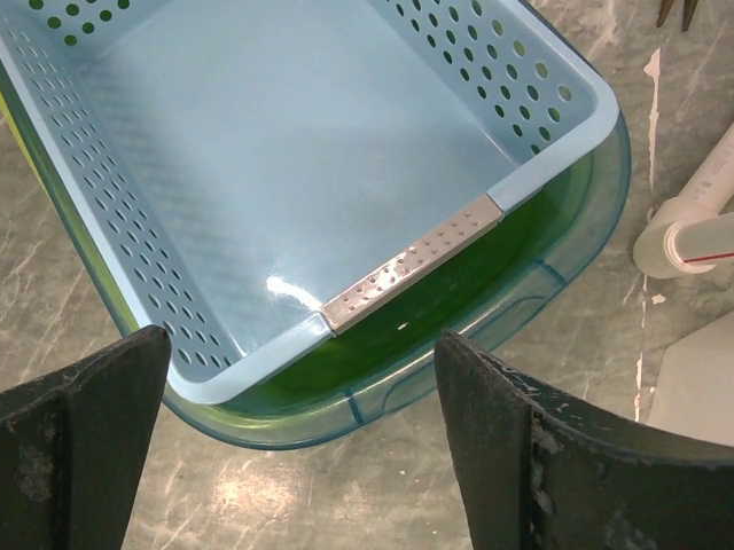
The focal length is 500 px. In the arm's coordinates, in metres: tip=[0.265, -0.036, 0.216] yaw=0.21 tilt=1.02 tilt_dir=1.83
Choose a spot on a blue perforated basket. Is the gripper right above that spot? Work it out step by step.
Blue perforated basket: pixel (295, 143)
Going straight down, the gripper lands at: (313, 337)
Offset right in the image ≈ -0.023 m
Offset up in the image ≈ 0.121 m
Image right, in the arm's axes = (cos(yaw), sin(yaw)) = (cos(0.21), sin(0.21)) = (0.978, 0.208)
Image up, in the arm's axes = (-sin(yaw), cos(yaw)) = (-0.208, 0.978)
Move = offset right × image right + offset up × image up = -0.023 × (0.978, 0.208) + 0.121 × (-0.208, 0.978) = (-0.048, 0.114) m
Goal = tip + move = (0.265, -0.036) + (-0.048, 0.114) = (0.217, 0.078) m
Distance to move = √((-0.048)² + 0.114²) = 0.124 m
Lined up (within 0.02 m)? 0.124 ≥ 0.02, so no
